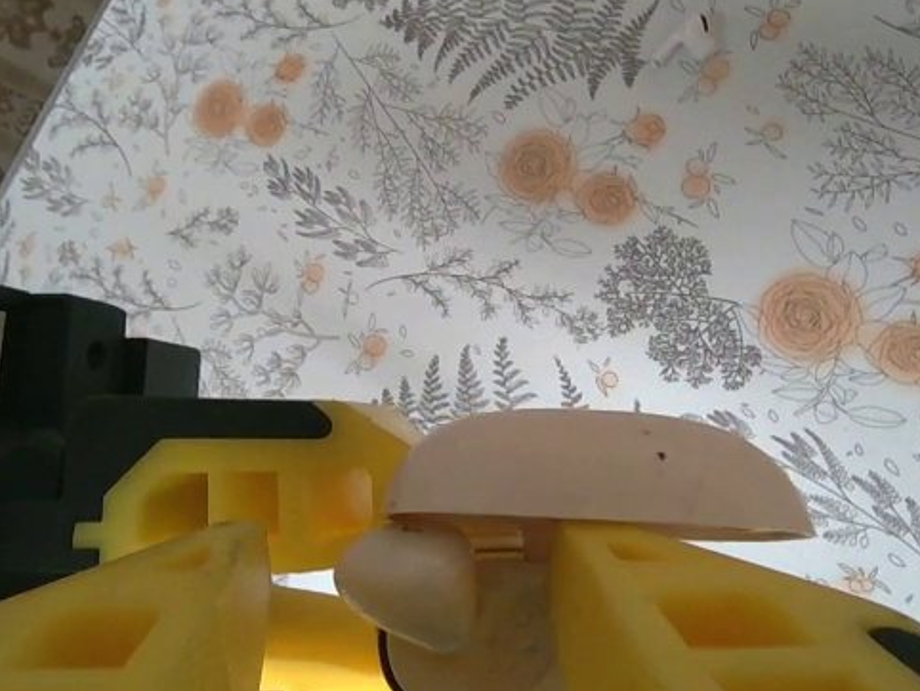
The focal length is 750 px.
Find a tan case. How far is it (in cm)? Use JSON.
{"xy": [604, 478], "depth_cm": 8.6}
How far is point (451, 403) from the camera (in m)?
0.387
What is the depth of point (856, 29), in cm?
34.7
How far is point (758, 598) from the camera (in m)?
0.070
